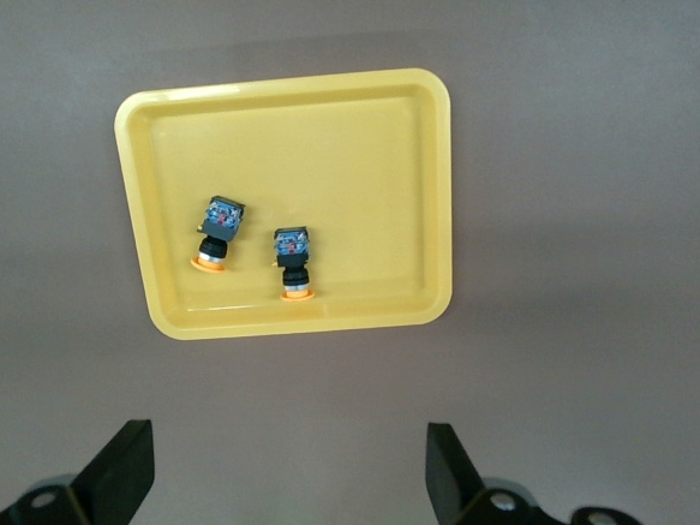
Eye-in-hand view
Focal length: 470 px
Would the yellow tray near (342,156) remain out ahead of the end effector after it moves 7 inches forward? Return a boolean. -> true
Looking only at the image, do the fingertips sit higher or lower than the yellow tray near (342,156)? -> lower
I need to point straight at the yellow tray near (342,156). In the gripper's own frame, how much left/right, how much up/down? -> right: 0.032 meters, up: 0.134 meters
